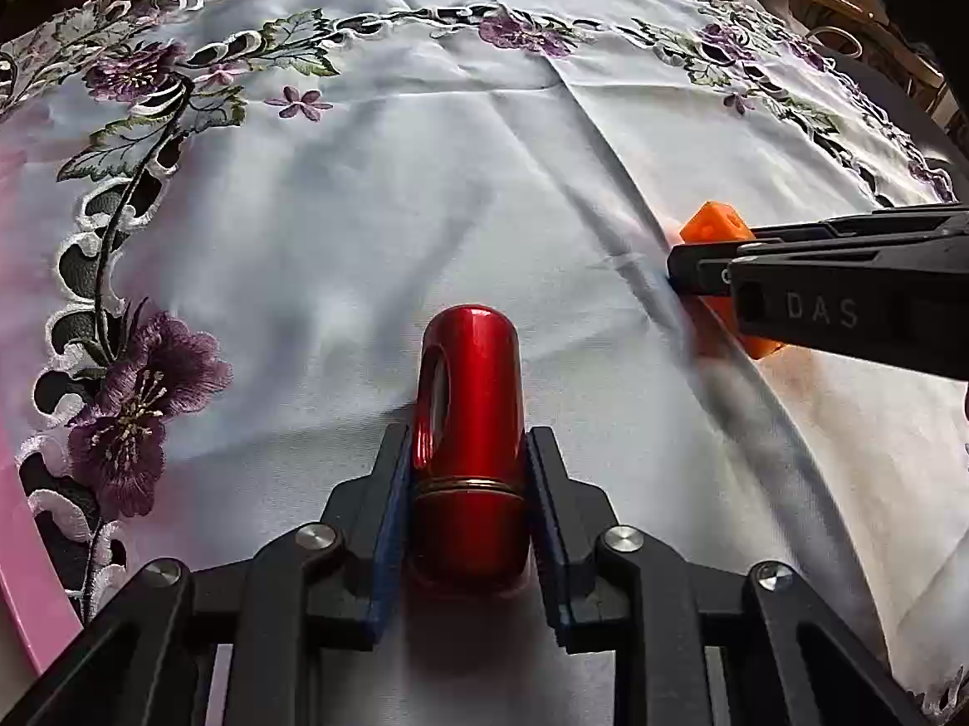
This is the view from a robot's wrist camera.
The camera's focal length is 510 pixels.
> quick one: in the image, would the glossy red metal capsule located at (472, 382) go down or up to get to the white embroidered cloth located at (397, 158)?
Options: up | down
up
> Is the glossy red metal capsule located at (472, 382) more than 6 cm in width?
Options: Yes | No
No
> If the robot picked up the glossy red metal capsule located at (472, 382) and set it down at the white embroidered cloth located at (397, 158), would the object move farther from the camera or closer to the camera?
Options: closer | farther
farther
